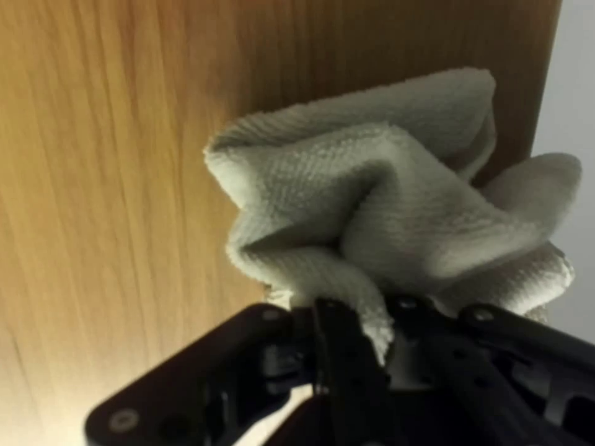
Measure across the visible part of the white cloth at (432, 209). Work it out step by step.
Actual span ≈ 11.3 cm
Edge pixels: (231, 260), (581, 173)
Span in the image = sqrt((581 - 231)^2 + (260 - 173)^2) = 361 px
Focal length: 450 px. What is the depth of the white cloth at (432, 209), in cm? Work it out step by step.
Depth = focal length * actual span / span in the image = 450 * 11.3 / 361 = 14.1 cm
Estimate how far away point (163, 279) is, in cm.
18.3
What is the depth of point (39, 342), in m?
0.20
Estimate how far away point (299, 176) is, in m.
0.13
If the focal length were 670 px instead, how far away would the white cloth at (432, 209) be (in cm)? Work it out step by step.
Depth = focal length * actual span / span in the image = 670 * 11.3 / 361 = 21.0 cm
